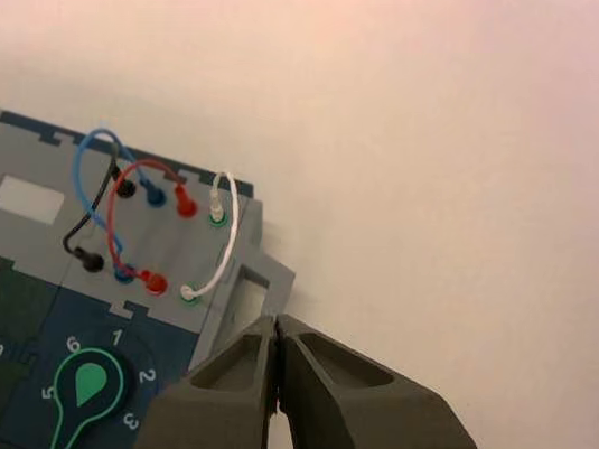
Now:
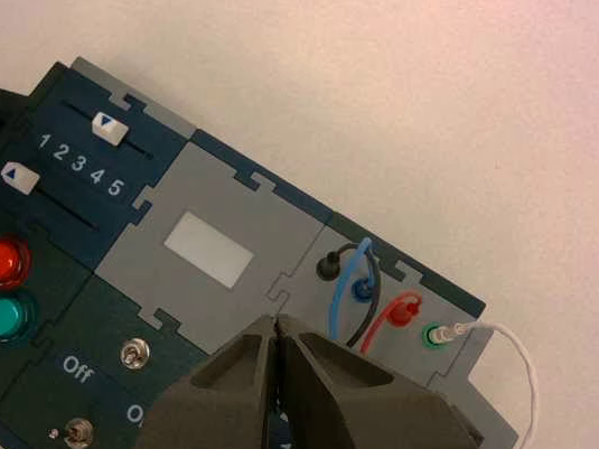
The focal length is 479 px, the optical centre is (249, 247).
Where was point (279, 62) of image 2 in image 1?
[87, 61]
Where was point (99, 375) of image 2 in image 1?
out of view
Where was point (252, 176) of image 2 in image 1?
[54, 135]
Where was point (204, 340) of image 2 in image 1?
[37, 270]
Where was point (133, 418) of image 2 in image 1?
out of view
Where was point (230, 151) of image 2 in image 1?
[32, 121]
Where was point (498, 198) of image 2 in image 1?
[283, 125]
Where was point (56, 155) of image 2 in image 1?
out of view
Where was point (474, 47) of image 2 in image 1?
[241, 18]
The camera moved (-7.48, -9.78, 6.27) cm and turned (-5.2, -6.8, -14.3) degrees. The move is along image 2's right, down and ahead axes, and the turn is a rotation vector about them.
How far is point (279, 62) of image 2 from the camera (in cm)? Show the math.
Match in image 1: (87, 61)
Lens distortion: small
Without the rotation = (87, 61) rotated by (5.2, 6.8, 14.3) degrees = (199, -13)
Shift in x = 199 - 279 = -80 px
Pixels from centre = 199 - 249 = -50 px
Depth = (focal length * move right - pixels from centre * move ahead) / shift = (479 * (-7.48) - (-50) * 6.27) / (-80) = (-3582.92 - (-313.5)) / (-80) = -3269.42 / (-80) = 40.9 cm
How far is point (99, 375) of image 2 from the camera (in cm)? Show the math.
Match in image 1: out of view, so can't triangulate
Estimated depth ≈ 27.0 cm
